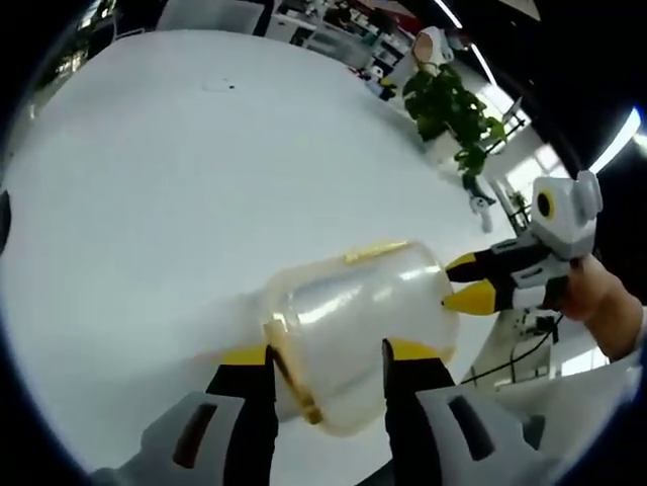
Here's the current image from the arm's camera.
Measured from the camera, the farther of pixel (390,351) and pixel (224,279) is pixel (224,279).
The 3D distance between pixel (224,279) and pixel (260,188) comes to 0.11 metres.
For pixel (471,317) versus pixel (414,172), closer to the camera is pixel (471,317).
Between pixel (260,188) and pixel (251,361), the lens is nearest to pixel (251,361).
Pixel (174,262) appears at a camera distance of 0.14 metres.
